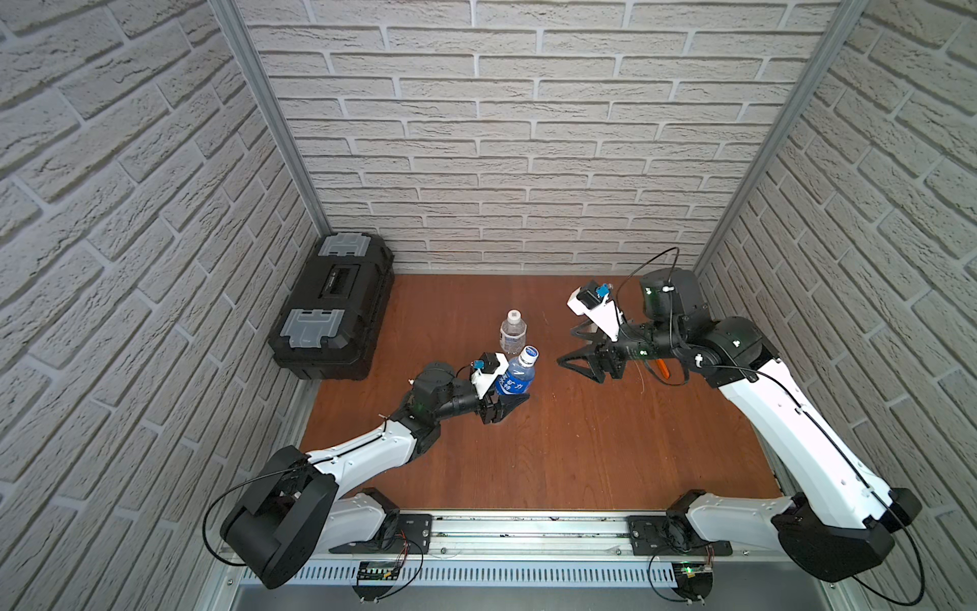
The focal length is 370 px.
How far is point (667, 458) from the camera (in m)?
0.859
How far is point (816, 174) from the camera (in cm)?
79.1
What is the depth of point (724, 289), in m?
1.118
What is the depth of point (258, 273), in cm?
83.7
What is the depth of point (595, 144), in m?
0.930
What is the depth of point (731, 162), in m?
0.965
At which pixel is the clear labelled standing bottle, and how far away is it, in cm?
(513, 334), 87.1 cm
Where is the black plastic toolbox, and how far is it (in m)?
(329, 326), 0.870 m
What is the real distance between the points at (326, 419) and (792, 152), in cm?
128.8
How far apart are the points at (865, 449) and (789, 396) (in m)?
0.467
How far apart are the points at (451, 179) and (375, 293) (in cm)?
37.6
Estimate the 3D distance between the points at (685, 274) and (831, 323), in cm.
52.2
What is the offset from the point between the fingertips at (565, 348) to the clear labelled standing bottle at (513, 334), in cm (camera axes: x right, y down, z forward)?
-8.2, -0.7, 23.1
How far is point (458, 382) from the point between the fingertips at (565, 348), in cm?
19.3
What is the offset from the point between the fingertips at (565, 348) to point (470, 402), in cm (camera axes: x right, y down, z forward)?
-17.0, 11.1, 6.4
